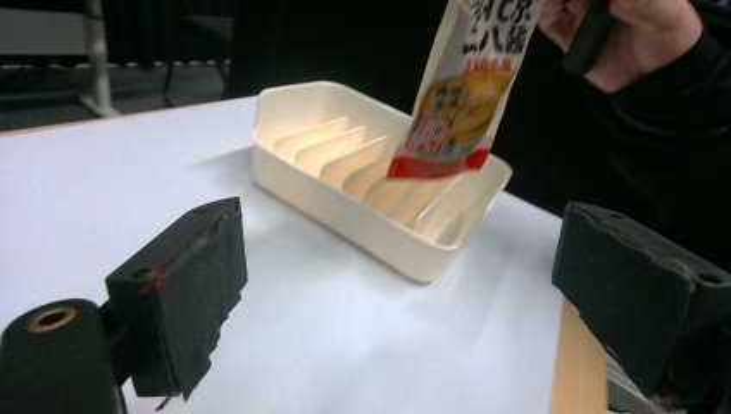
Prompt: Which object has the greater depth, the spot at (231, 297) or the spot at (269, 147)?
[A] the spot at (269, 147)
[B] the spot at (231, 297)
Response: A

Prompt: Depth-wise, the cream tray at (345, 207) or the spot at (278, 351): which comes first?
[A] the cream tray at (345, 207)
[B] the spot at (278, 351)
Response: B

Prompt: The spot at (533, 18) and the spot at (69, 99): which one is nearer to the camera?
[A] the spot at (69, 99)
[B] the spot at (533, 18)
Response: B

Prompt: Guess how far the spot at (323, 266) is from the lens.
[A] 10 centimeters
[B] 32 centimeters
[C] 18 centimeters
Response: B

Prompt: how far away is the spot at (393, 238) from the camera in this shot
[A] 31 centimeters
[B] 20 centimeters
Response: A

